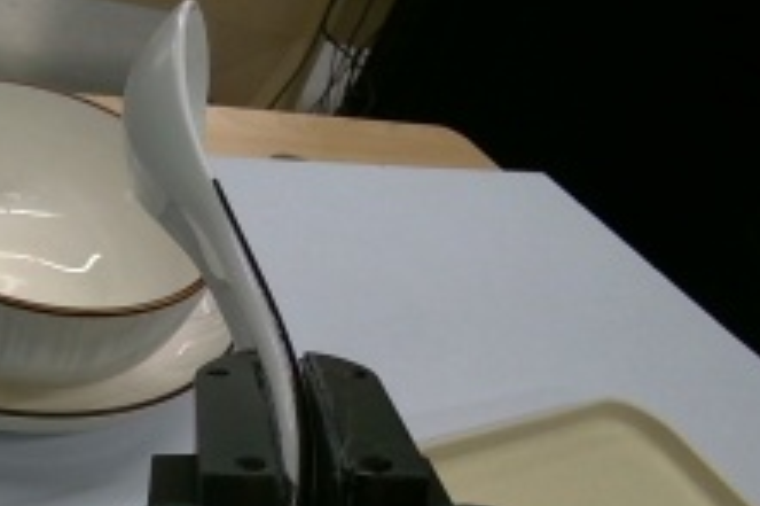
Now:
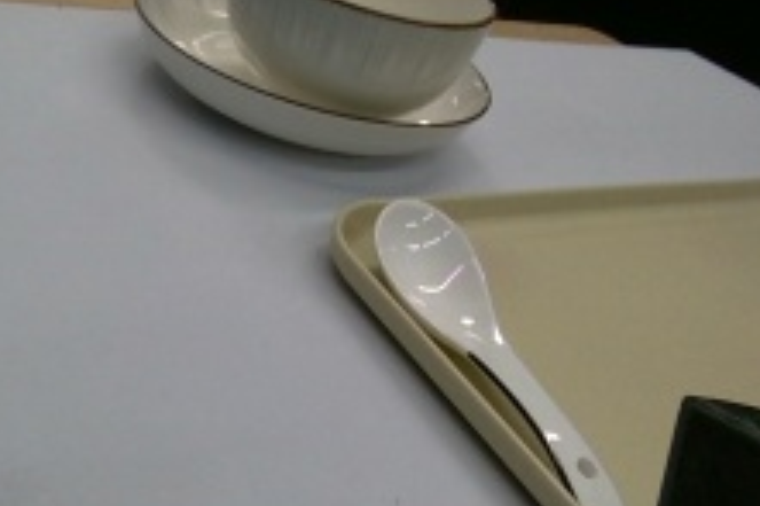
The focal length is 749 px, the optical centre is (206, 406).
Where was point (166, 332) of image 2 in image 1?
out of view
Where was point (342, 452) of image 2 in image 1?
out of view
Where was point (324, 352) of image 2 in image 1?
out of view
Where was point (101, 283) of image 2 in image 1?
out of view
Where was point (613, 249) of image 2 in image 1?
out of view
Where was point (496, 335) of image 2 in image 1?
out of view
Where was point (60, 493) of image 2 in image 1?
out of view
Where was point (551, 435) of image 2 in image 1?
out of view
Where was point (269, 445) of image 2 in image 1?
out of view
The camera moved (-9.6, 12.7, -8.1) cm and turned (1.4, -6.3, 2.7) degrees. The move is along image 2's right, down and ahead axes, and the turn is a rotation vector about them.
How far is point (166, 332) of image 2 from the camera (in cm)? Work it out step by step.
Same point in image 1: out of view, so can't triangulate
Depth: about 23.5 cm
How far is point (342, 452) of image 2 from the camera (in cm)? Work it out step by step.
Same point in image 1: out of view, so can't triangulate
Depth: about 21.4 cm
